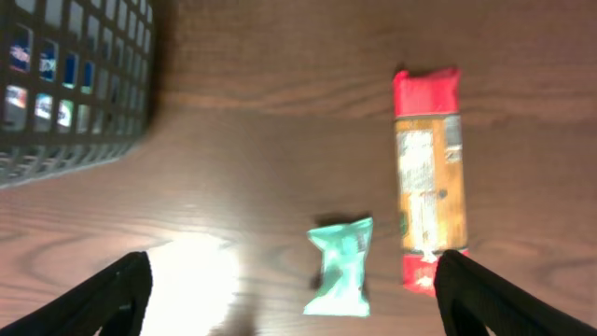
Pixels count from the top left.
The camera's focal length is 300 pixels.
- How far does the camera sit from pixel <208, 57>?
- 0.410 meters
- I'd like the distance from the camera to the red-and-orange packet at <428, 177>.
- 0.392 meters
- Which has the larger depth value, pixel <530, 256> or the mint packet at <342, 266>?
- pixel <530, 256>
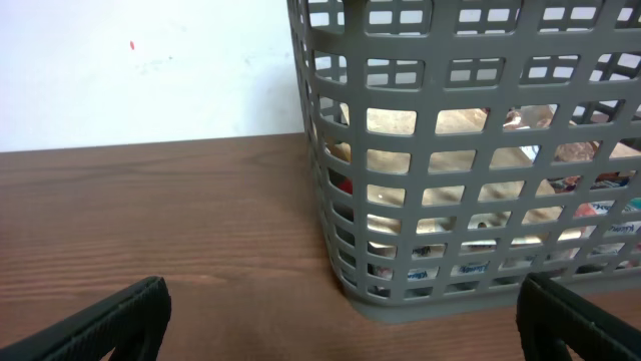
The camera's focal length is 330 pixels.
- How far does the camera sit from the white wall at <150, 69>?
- 0.536 meters
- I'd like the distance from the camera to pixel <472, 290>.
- 0.259 meters
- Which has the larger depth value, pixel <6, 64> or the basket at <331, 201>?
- pixel <6, 64>
